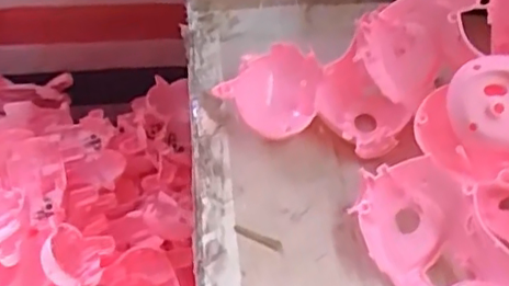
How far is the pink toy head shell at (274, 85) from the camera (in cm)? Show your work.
Edges: (311, 53), (248, 125)
Actual size ≈ 6.7 cm
Size in pixels = √((311 - 248)² + (125 - 53)²) = 96 px
Focal length ≈ 670 px
Depth = focal length × actual size / size in pixels = 670 × 6.7 / 96 = 46.8 cm
